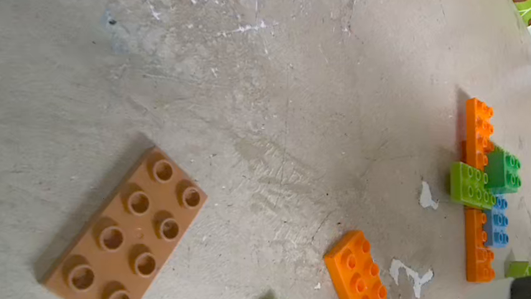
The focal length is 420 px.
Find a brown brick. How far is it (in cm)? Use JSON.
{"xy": [127, 238], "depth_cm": 16.3}
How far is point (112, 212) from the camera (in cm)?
15.9
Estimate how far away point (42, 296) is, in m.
0.149
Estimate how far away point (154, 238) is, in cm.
17.0
